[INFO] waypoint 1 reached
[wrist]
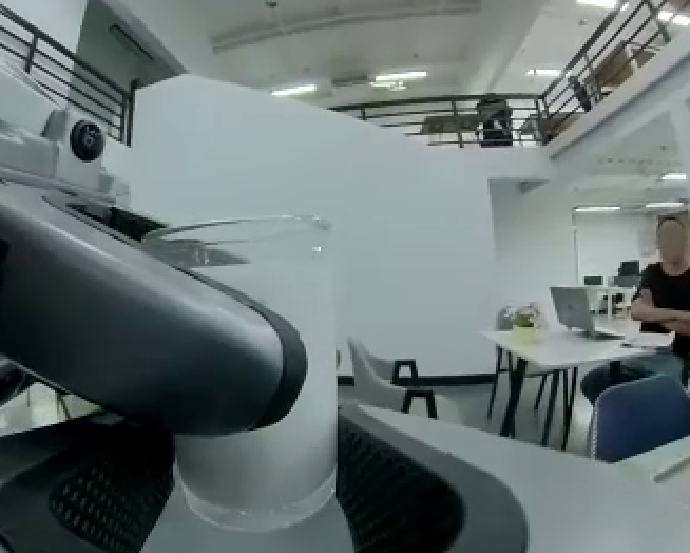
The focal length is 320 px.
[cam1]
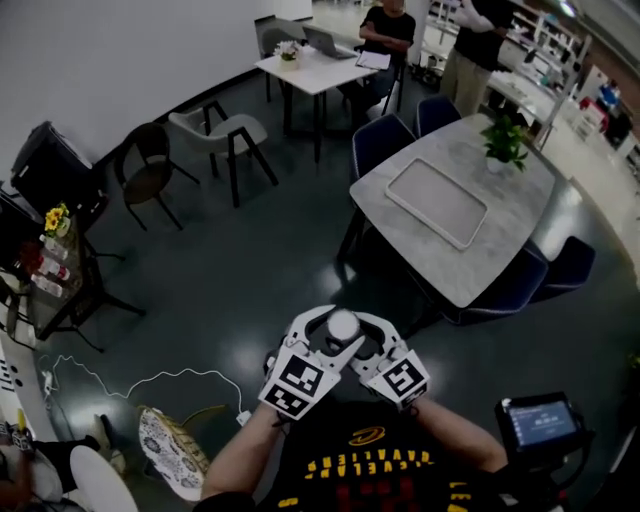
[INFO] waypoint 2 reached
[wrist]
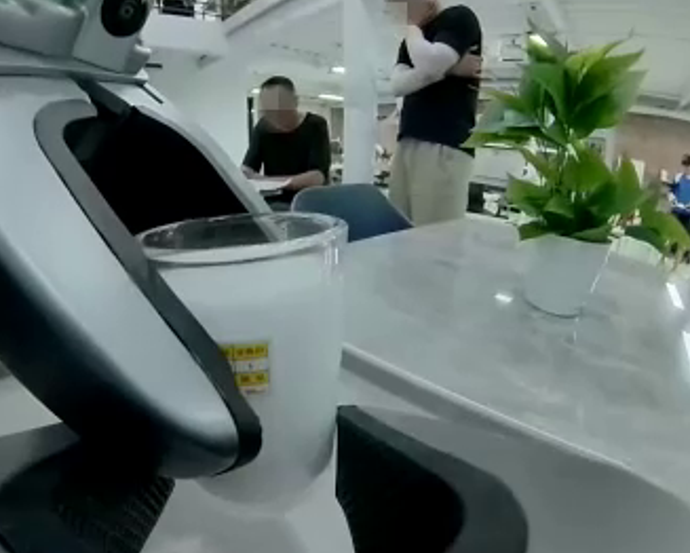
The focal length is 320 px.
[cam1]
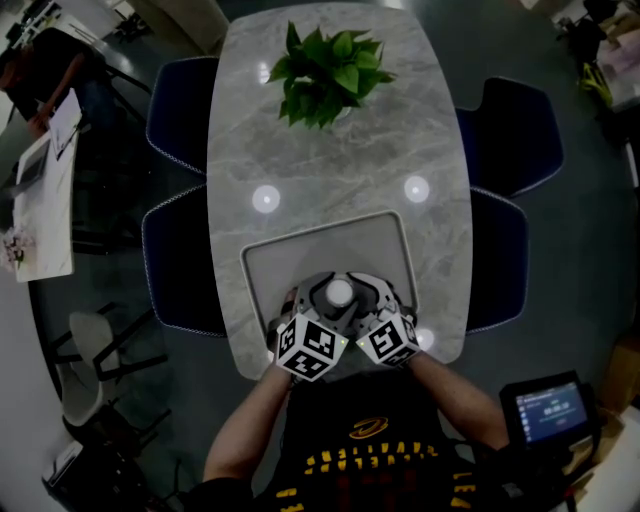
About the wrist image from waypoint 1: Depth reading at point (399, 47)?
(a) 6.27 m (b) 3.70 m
a
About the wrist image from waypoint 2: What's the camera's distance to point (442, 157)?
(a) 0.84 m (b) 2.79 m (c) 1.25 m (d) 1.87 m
c
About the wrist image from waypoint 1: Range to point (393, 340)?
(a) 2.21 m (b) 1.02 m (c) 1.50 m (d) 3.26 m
d
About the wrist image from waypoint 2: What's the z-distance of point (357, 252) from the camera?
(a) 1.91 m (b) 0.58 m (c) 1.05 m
b
